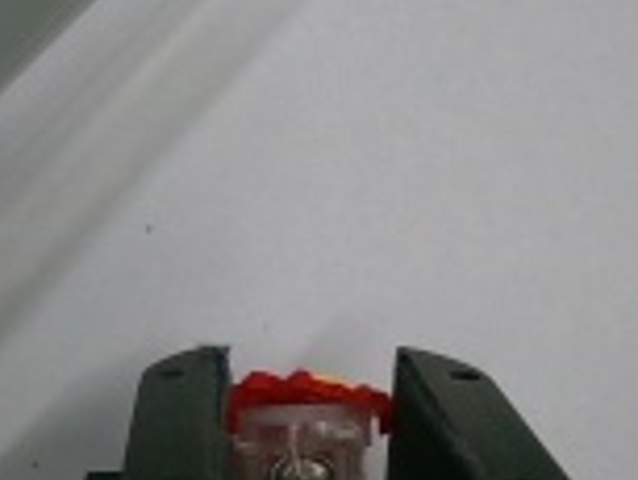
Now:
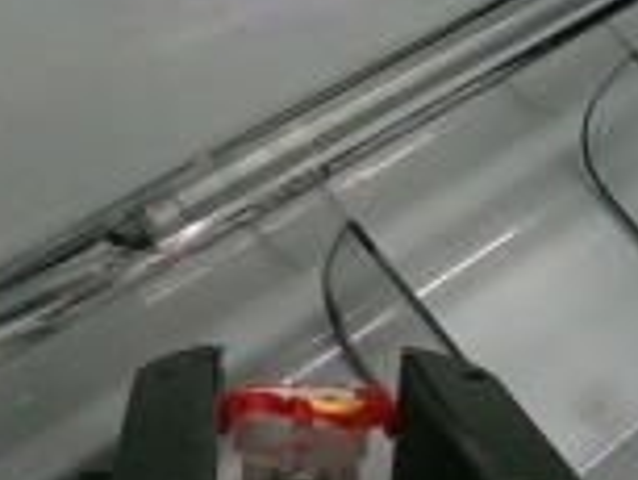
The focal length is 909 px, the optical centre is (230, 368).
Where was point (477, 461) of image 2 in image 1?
on the gripper
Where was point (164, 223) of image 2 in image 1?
out of view
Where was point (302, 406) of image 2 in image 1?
moved
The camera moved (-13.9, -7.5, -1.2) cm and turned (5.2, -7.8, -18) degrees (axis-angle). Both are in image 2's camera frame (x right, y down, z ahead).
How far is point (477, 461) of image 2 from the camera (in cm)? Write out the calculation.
In image 1: it moves with the camera, so can't triangulate
Estimated depth ≈ 7.9 cm
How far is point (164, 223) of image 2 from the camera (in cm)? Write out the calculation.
In image 1: out of view, so can't triangulate
Estimated depth ≈ 9.6 cm
